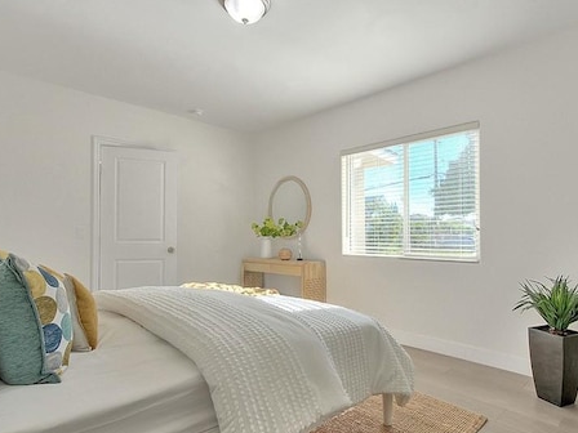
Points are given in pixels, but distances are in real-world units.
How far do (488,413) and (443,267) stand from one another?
4.16 feet

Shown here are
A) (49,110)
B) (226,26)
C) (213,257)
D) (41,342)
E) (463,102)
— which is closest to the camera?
(41,342)

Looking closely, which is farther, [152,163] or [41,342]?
[152,163]

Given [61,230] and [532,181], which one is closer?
[532,181]

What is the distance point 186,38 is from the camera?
8.54 ft

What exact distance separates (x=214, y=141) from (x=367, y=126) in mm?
1985

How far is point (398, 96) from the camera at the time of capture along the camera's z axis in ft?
10.9

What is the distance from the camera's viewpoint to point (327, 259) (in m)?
3.95

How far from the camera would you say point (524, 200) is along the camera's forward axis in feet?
8.29

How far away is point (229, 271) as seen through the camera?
4.64 metres

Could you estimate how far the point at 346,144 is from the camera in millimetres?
3790

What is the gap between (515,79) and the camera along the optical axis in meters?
2.60

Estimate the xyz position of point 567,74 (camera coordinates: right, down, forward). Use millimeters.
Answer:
(1900, -968, 2358)

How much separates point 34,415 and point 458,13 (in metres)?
2.76

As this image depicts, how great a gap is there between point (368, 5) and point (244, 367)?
211 cm

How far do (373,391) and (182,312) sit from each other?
929 mm

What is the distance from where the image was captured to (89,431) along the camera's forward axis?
951mm

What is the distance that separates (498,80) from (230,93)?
7.70 feet

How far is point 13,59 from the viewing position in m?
3.02

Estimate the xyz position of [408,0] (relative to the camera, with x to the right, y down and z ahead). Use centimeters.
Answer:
(70, -126, 210)

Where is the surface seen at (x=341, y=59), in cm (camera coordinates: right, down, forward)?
(42, -122, 283)

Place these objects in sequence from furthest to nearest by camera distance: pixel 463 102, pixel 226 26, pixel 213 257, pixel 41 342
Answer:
pixel 213 257 > pixel 463 102 > pixel 226 26 > pixel 41 342

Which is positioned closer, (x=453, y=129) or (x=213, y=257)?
(x=453, y=129)
